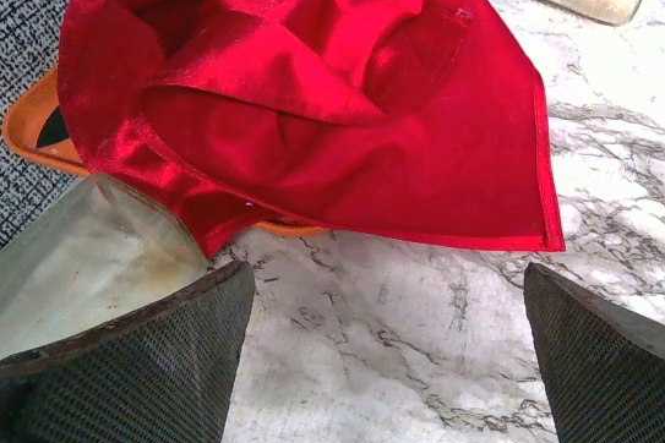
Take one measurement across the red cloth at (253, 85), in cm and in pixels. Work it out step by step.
Actual size ≈ 26.7 cm
Edges: (59, 88), (541, 82)
Size in pixels = sqrt((541 - 59)^2 + (88 - 82)^2) = 482 px
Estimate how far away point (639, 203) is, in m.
0.266
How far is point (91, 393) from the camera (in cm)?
7.2
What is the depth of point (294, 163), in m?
0.258
